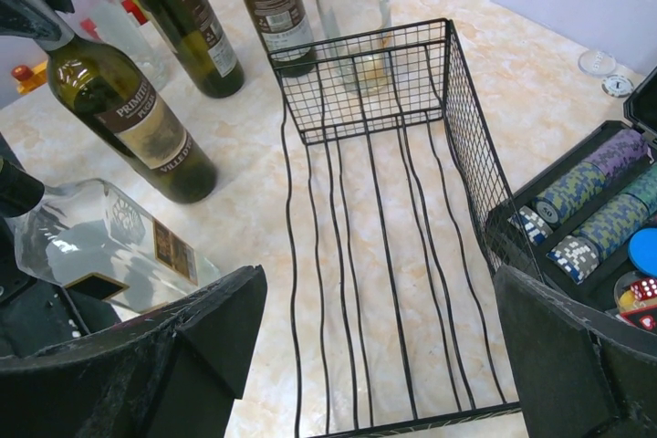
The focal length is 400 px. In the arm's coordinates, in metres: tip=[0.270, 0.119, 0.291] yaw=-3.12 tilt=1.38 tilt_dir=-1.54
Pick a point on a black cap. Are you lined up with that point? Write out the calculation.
Black cap: pixel (23, 189)
Spot straight below the gripper: (400, 380)
Error right in the picture ~ -0.227 m
Error up in the picture ~ 0.083 m
Picture right, in the arm's axes = (cos(yaw), sin(yaw)) = (cos(-3.12), sin(-3.12)) = (-1.000, -0.022)
Picture up, in the arm's axes = (-sin(yaw), cos(yaw)) = (0.022, -1.000)
Move = error right * picture right + error up * picture up = -0.227 * (-1.000, -0.022) + 0.083 * (0.022, -1.000) = (0.229, -0.078) m
Target = tip + move = (0.270, 0.119) + (0.229, -0.078) = (0.499, 0.041) m
Distance to move = sqrt(0.229**2 + (-0.078)**2) = 0.242 m
Lined up (within 0.02 m)? 0.242 >= 0.02, so no
